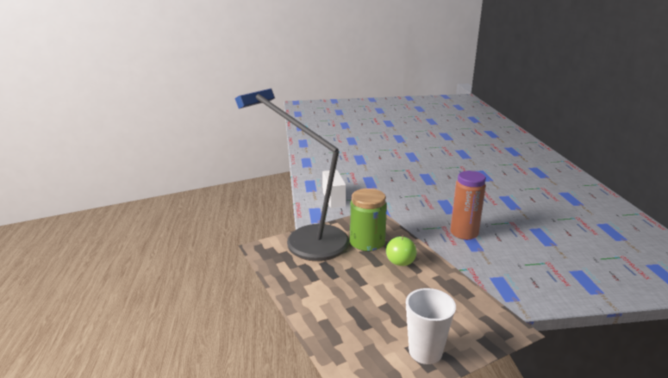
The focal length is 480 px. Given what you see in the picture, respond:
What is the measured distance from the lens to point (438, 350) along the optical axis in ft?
2.469

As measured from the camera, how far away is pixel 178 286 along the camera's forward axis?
2.440 meters

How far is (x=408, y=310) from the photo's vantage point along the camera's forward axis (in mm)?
736

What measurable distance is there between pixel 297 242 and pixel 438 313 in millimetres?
384

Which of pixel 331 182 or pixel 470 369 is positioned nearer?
pixel 470 369

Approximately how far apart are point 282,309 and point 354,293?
0.144 meters

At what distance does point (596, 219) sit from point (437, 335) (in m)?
0.684

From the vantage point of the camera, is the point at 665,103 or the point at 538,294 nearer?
the point at 538,294

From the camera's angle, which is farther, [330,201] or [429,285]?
[330,201]

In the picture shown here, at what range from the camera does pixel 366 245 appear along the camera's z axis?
41.19 inches

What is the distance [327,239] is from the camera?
1.070 metres

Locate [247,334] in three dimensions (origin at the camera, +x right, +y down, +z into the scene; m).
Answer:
(-0.385, 0.650, 2.127)

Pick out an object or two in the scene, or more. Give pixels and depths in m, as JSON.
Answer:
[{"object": "block", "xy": [337, 189], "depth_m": 1.224}, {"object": "cup", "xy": [428, 330], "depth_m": 0.725}, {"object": "jar", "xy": [468, 205], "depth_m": 1.055}]

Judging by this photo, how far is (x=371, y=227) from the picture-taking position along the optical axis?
40.39 inches

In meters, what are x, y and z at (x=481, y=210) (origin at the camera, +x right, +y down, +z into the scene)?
(0.331, 0.048, 1.073)

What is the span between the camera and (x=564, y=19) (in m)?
1.498

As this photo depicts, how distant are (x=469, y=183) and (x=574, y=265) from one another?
0.277 metres

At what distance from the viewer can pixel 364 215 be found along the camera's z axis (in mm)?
1015
